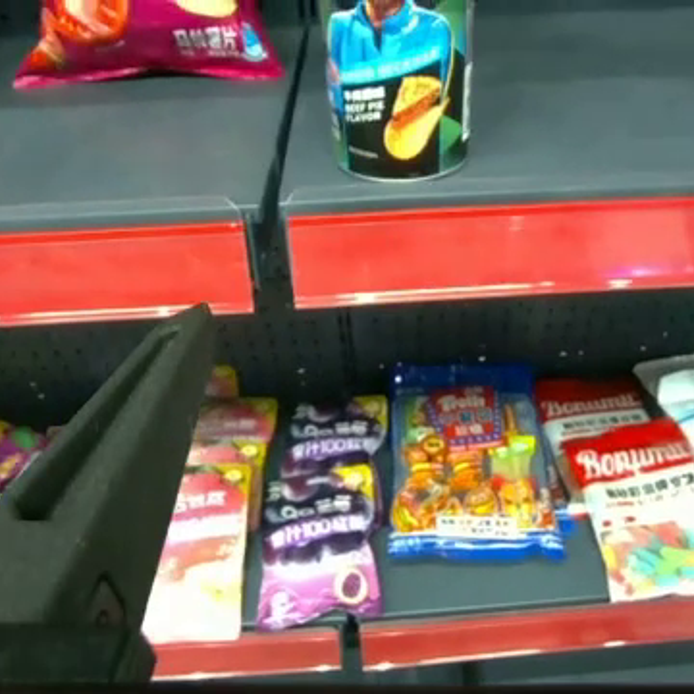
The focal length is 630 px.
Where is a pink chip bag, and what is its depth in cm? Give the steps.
Position in the image: (110, 39)
Opposite edges: (39, 44), (265, 35)
Apparent span = sqrt((265 - 39)**2 + (44 - 35)**2) = 226 px
True span ~ 13.7 cm
Depth = focal length * true span / apparent span = 630 * 13.7 / 226 = 38.2 cm
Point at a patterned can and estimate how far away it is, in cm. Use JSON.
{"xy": [398, 39], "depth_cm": 24.8}
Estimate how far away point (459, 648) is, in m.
0.556
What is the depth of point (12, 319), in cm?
27.4
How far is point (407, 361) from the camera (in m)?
0.718
